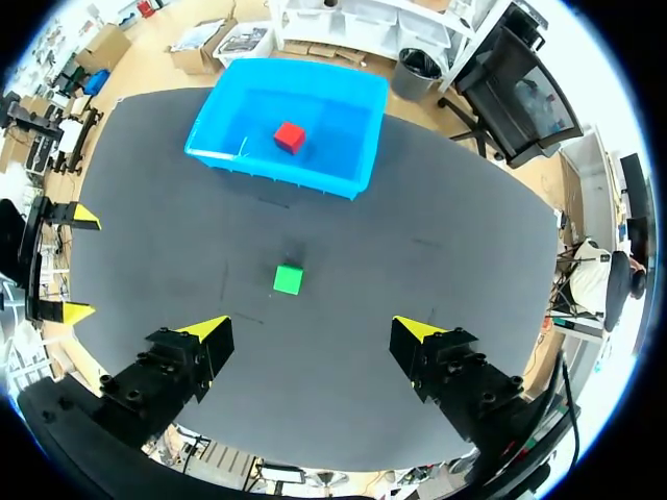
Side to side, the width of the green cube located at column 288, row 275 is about 0.029 m.
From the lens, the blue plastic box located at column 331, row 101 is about 0.285 m away.
